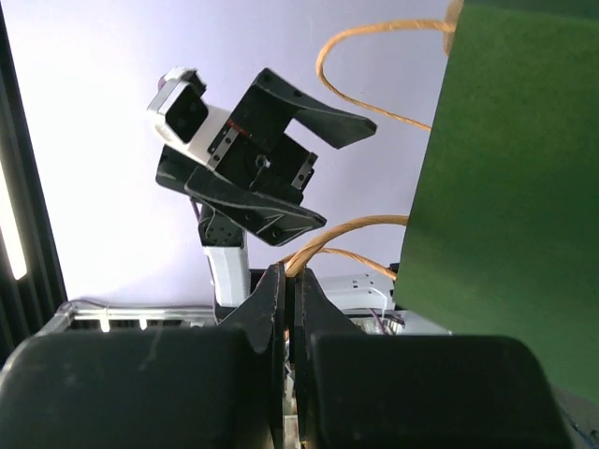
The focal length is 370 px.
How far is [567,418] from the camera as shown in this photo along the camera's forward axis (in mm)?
435

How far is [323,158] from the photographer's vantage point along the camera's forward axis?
88.8 cm

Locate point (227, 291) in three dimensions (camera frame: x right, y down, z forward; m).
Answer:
(-0.119, 0.110, 0.599)

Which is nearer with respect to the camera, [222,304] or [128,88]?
[222,304]

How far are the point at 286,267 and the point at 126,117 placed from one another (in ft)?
2.63

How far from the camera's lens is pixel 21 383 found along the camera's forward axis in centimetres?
3.1

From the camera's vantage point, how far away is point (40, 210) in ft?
5.15

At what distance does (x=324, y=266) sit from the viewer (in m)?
1.00

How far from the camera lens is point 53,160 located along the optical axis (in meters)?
0.82

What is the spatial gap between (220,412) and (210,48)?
33.24 inches

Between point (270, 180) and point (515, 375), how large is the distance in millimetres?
321

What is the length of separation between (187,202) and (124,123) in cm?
22.0

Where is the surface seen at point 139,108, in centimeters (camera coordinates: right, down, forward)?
(-34.8, -25.1, 78.8)

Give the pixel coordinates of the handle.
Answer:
(356, 224)

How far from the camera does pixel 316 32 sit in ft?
2.54

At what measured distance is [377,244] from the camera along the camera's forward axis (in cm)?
98.8

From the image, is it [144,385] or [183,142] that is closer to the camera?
[144,385]

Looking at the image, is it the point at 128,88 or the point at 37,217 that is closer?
the point at 128,88
